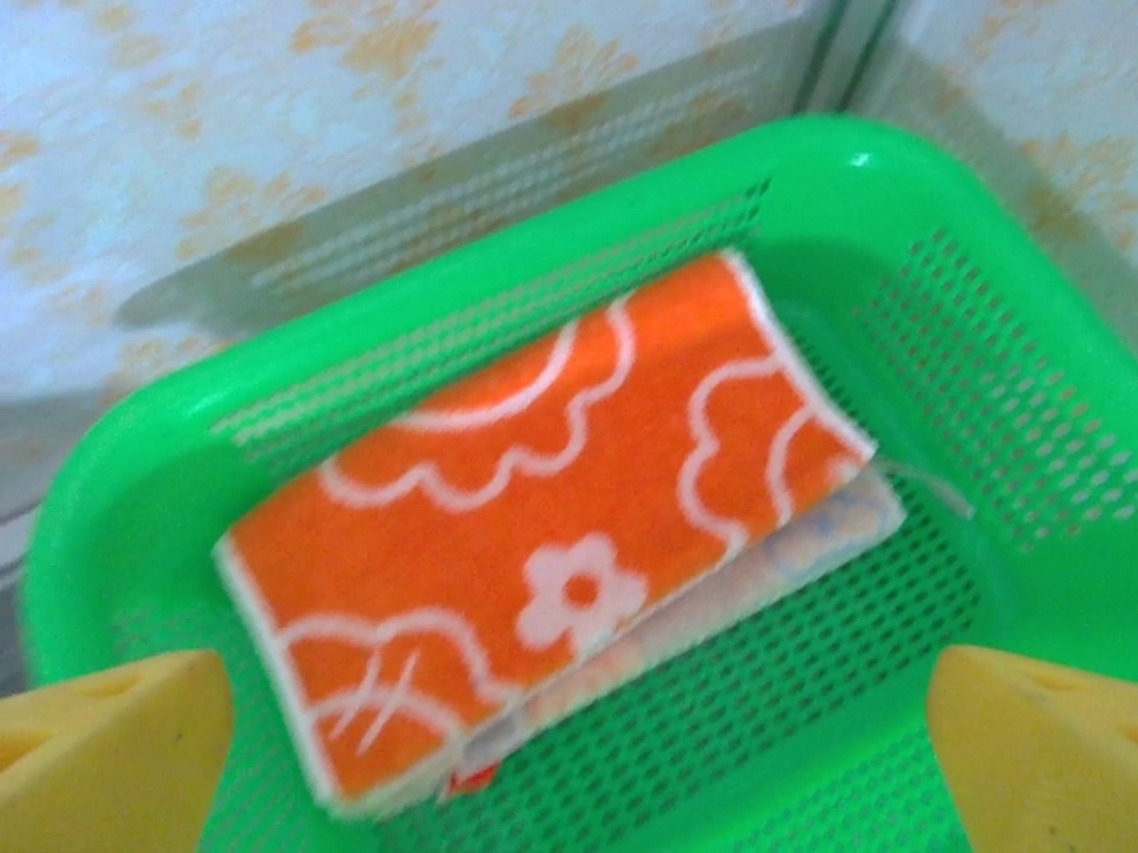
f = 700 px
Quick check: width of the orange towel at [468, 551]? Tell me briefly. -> Looks like 0.124 m.
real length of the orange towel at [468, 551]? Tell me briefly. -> 0.249 m.
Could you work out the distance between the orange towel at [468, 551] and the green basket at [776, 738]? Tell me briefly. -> Looks like 0.150 m.
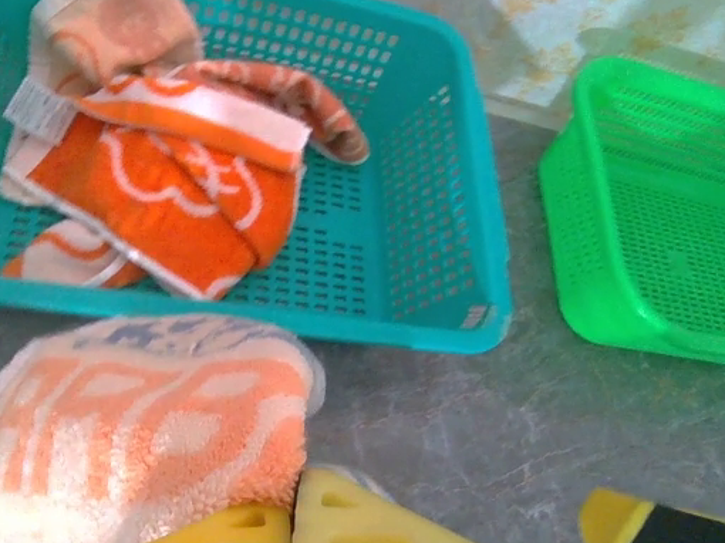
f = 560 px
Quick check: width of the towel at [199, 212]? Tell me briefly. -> Looks like 0.165 m.
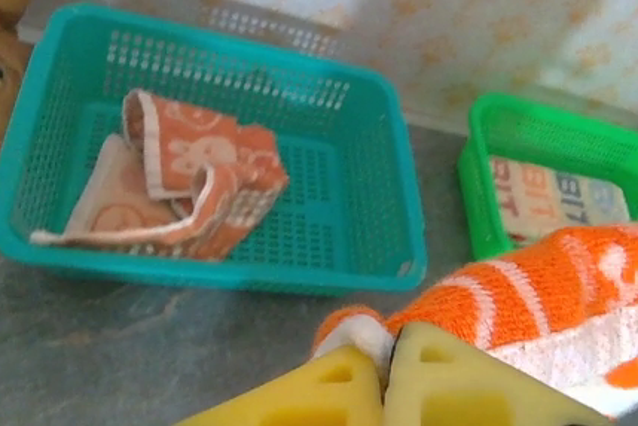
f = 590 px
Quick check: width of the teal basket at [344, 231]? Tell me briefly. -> Looks like 0.359 m.
